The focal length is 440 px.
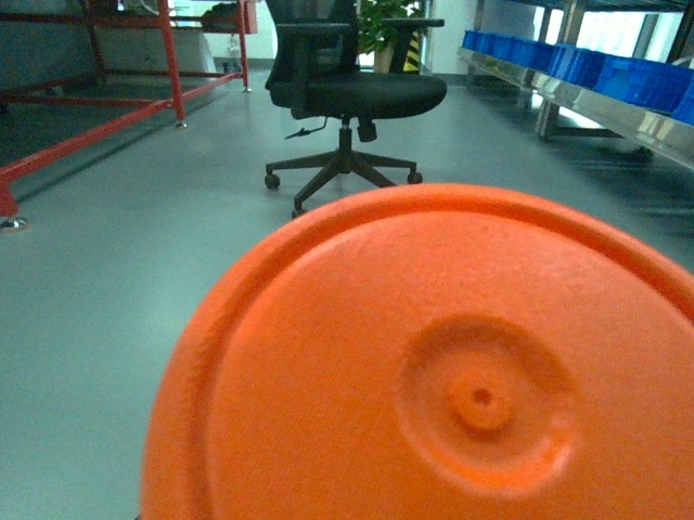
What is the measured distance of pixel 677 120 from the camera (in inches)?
51.89

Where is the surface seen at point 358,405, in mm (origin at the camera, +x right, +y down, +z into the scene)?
(1, 28, 91)

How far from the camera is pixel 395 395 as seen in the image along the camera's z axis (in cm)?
9.1

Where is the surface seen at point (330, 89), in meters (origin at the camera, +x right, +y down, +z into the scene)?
(-0.077, -0.552, 1.330)

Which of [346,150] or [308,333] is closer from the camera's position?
[308,333]

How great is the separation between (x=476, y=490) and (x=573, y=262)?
0.060 metres

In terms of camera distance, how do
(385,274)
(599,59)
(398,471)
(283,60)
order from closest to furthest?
1. (398,471)
2. (385,274)
3. (283,60)
4. (599,59)

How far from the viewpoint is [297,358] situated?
0.318 ft

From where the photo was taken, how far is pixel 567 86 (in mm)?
1978

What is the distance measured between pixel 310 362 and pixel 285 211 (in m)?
1.534

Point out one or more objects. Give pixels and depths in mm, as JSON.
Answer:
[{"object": "round orange disc", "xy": [434, 379], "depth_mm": 93}]

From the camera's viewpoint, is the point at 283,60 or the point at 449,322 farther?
the point at 283,60

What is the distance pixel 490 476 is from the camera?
0.085 meters

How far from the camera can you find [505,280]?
0.342 feet

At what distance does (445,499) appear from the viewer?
0.082 m

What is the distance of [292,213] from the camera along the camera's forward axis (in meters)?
1.519

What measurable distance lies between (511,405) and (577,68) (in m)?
2.313

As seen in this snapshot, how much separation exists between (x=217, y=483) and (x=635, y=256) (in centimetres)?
11.1
